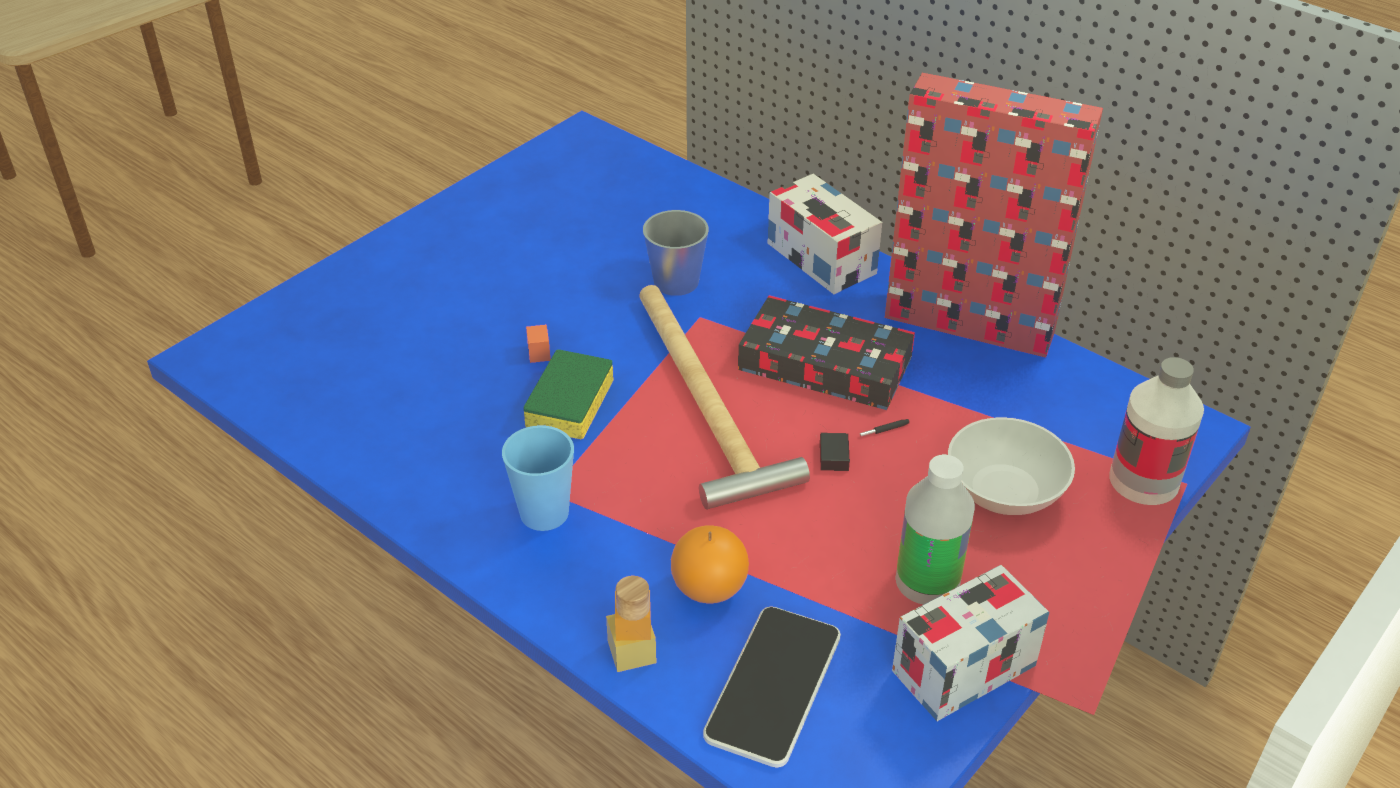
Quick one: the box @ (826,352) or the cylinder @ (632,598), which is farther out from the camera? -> box
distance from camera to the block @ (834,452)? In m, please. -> 1.49
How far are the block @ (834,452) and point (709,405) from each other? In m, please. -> 0.14
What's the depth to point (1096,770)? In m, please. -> 2.03
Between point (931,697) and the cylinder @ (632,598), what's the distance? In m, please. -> 0.27
